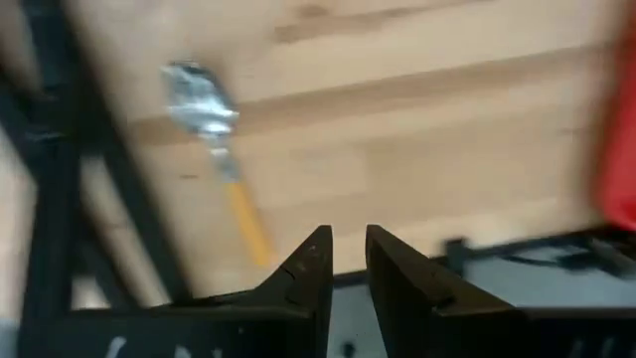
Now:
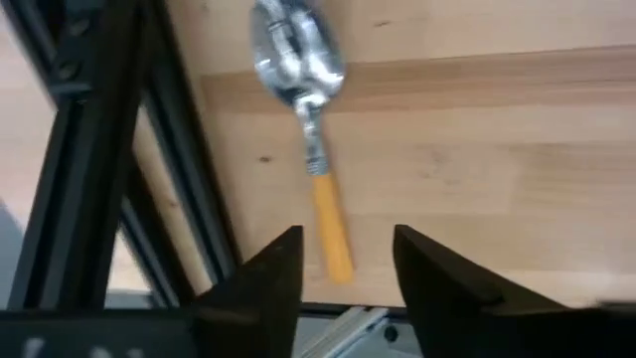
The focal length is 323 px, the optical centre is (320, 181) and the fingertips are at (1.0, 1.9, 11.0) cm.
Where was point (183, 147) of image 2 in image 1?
[123, 177]
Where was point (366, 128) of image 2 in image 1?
[258, 144]
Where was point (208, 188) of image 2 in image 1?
[145, 207]
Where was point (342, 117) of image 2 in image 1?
[239, 139]
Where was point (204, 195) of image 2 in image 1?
[144, 213]
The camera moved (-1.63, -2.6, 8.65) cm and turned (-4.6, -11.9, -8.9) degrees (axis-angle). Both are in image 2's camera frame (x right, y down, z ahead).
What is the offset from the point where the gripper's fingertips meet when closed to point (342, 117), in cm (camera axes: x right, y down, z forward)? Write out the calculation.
Match in image 1: (239, 139)
Lens distortion: small
Without the rotation = (239, 139) rotated by (4.6, 11.9, 8.9) degrees = (316, 107)
Parallax in x = 316 - 342 = -26 px
Pixels from centre = 316 - 320 = -4 px
Depth = (focal length * move right - pixels from centre * move ahead) / parallax = (323 * (-1.63) - (-4) * 8.65) / (-26) = (-526.49 - (-34.6)) / (-26) = -491.89 / (-26) = 18.9 cm
Right of the camera = (x - centre x) * depth / focal length = (342 - 320) * 18.9 / 323 = 1.3 cm
Down from the camera = (y - centre y) * depth / focal length = (117 - 181) * 18.9 / 323 = -3.7 cm
From the fingertips = (right, down, depth) - fingertips = (1.3, -3.7, 18.9) - (1.0, 1.9, 11.0) = (0.3, -5.6, 7.9) cm
Between the fingers? no
